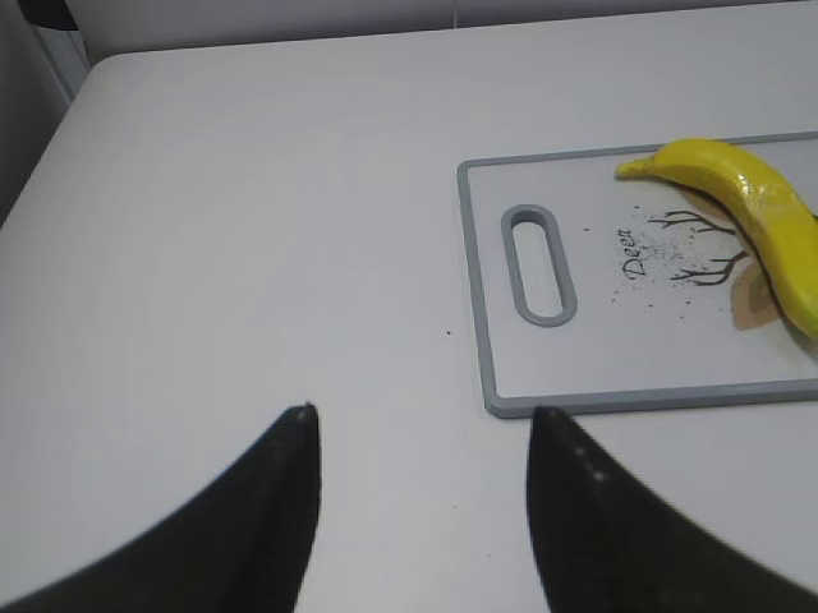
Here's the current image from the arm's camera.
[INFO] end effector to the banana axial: 12 inches.
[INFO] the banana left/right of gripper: Right.
